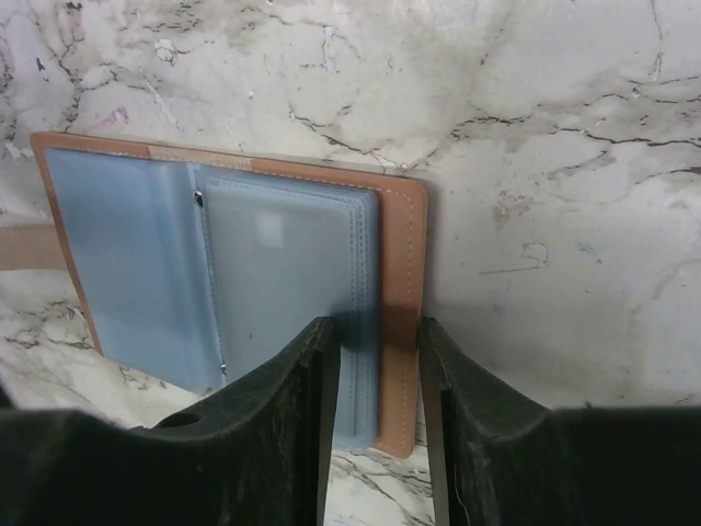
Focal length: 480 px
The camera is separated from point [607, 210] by one hundred thirteen millimetres.
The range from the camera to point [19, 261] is two hundred thirty-five millimetres.
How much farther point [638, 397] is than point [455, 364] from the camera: thirty-one millimetres.
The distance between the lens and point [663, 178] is one hundred five millimetres.
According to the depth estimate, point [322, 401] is one hundred eleven millimetres from the camera.
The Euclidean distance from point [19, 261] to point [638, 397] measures two hundred sixty-two millimetres.
